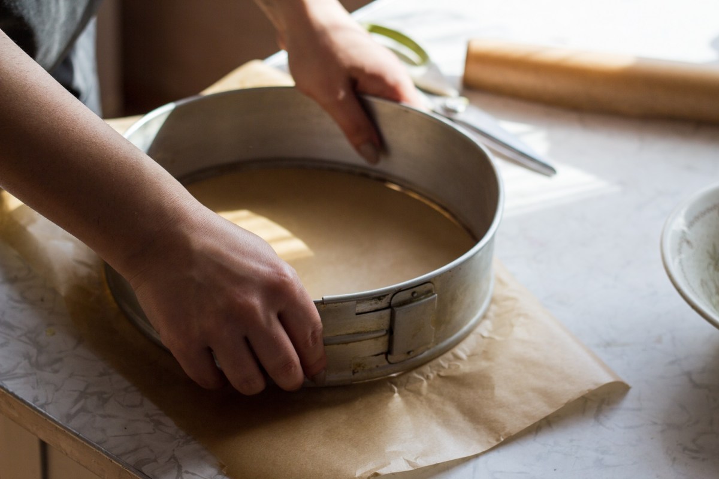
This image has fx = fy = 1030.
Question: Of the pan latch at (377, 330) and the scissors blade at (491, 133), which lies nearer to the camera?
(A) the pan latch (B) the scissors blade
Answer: A

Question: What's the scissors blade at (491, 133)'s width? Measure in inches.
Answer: 0.7 inches.

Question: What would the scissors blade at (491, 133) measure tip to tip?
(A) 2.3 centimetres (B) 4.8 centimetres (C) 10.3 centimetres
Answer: C

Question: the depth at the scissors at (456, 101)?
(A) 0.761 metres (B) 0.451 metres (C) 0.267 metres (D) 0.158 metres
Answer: A

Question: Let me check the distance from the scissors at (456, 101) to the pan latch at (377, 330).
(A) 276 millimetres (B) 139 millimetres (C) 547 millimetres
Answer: A

